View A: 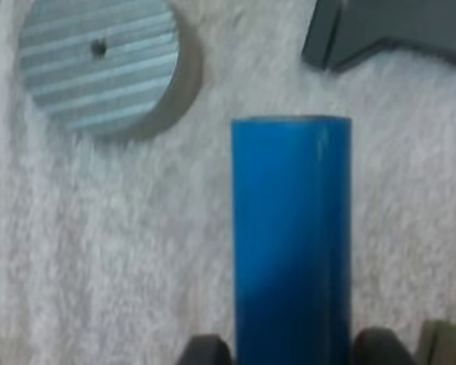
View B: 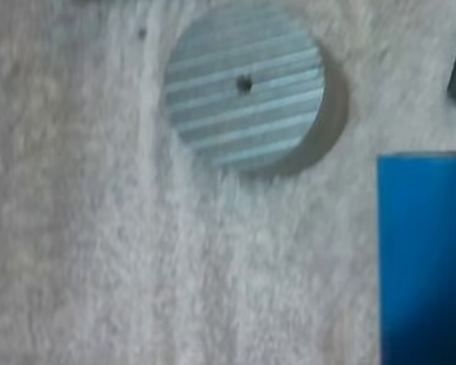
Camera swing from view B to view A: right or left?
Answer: Right
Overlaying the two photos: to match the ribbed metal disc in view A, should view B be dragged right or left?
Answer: Left
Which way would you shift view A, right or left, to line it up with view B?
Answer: Right
